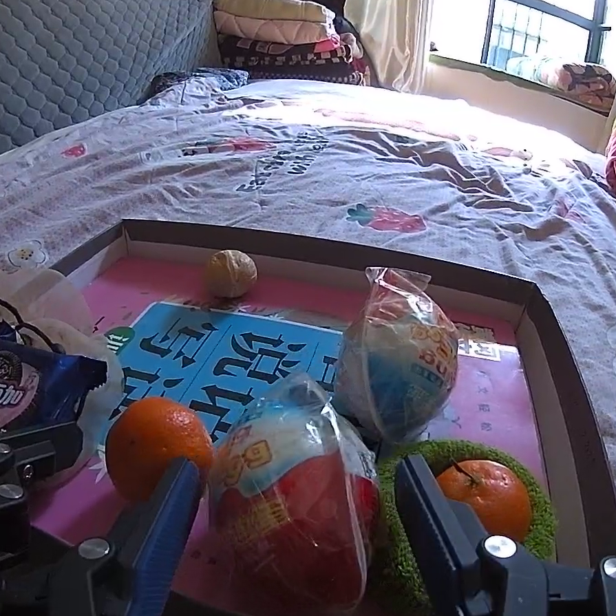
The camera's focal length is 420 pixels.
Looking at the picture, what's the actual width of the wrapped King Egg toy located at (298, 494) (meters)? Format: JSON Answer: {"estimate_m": 0.047}
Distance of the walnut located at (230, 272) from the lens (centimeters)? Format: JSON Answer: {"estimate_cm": 24.4}
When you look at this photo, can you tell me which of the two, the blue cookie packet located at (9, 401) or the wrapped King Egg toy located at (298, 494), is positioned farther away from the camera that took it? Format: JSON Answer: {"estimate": "blue cookie packet"}
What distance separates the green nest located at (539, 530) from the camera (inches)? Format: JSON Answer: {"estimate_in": 4.7}
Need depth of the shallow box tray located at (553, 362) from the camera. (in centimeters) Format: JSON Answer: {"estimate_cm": 20.0}
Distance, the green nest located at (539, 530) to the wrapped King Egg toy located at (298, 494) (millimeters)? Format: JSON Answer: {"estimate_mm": 88}
